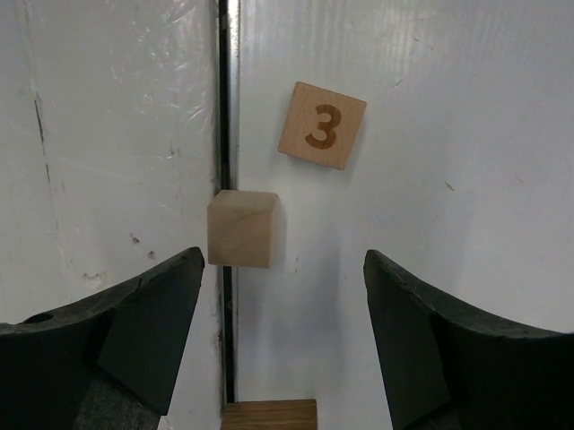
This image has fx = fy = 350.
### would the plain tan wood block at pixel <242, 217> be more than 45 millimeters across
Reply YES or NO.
NO

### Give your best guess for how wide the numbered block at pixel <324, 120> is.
About 29 millimeters

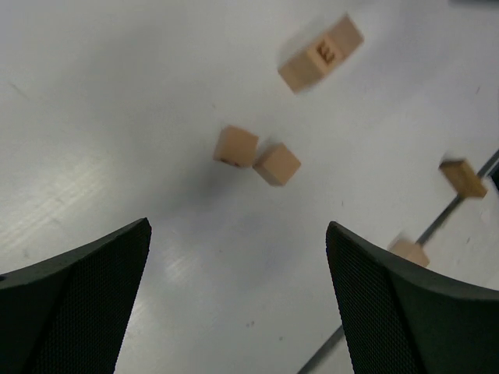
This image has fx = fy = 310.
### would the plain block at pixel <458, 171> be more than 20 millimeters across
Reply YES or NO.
YES

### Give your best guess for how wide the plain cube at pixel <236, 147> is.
About 36 millimeters

